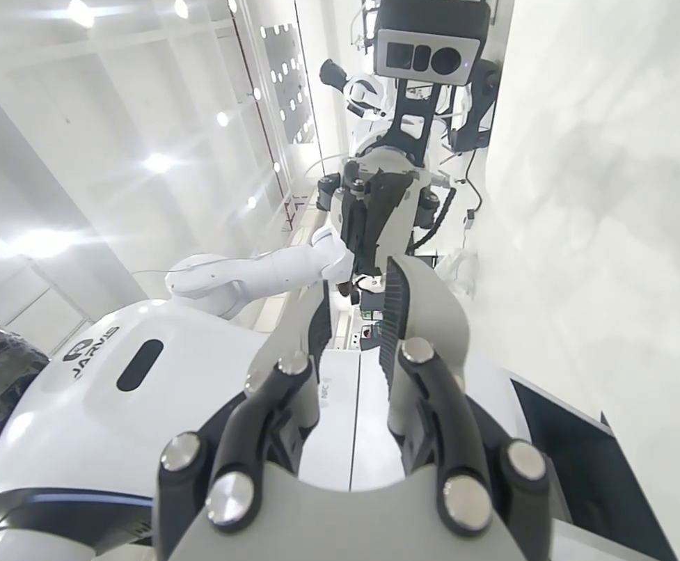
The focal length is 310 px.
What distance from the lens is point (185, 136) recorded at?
204.45 inches

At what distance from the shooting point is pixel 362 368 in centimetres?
40.5

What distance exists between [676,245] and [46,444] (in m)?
0.56

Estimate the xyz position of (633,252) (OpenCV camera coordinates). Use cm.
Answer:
(21.1, -2.0, 21.5)

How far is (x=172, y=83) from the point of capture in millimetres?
4963

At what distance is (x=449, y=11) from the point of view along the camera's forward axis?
176 mm

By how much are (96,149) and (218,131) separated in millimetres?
2305

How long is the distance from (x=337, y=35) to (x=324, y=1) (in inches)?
20.26

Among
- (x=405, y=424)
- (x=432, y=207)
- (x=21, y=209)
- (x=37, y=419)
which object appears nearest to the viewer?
(x=405, y=424)

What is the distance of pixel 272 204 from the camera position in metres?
7.41

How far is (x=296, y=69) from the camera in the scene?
6.36 m

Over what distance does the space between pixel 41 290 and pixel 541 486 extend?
513.8 cm

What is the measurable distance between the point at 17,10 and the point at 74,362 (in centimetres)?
511.1

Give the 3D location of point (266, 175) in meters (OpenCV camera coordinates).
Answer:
(-1.672, -2.419, 7.164)

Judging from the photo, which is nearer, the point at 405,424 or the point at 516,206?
the point at 405,424

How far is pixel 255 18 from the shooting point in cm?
600.8

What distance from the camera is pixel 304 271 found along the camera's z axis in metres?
0.64

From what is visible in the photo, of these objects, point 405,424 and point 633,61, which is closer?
point 405,424

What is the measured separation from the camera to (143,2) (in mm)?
4496

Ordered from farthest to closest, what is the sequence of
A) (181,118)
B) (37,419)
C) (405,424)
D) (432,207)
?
(181,118)
(37,419)
(432,207)
(405,424)

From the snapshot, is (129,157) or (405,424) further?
(129,157)

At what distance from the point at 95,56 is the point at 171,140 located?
1220mm

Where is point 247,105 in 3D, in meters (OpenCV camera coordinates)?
(-1.903, -3.633, 6.486)
